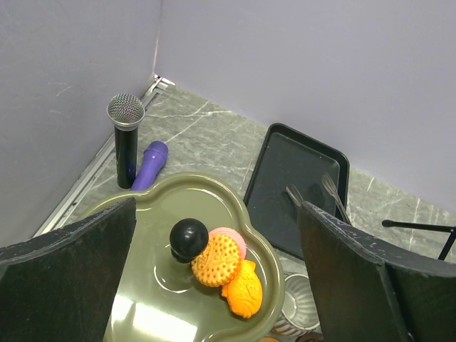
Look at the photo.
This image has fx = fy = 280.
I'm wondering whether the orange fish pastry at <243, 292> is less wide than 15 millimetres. no
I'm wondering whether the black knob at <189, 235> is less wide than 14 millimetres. no
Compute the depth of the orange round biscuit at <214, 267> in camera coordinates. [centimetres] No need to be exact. 25 centimetres
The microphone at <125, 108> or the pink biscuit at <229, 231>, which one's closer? the pink biscuit
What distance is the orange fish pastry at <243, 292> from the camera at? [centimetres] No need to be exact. 25 centimetres
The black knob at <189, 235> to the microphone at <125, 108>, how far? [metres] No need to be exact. 0.26 metres
